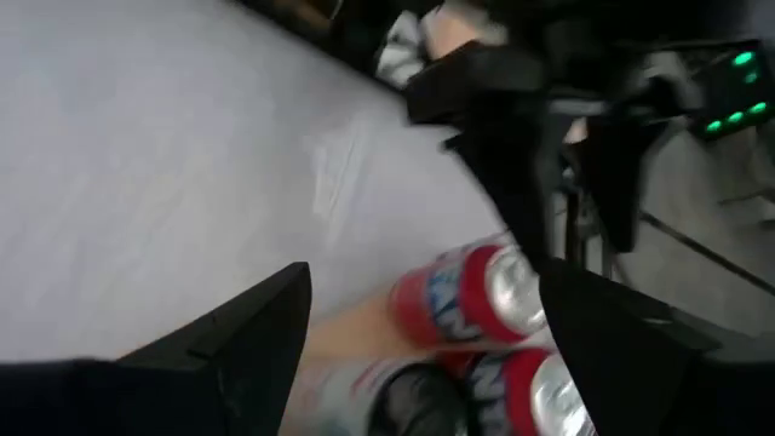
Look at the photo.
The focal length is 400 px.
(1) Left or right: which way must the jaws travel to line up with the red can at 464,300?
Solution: Right.
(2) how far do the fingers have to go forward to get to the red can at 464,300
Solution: 0.117 meters.
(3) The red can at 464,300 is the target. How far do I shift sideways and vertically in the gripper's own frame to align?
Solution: Right: 0.038 meters, down: 0.079 meters.
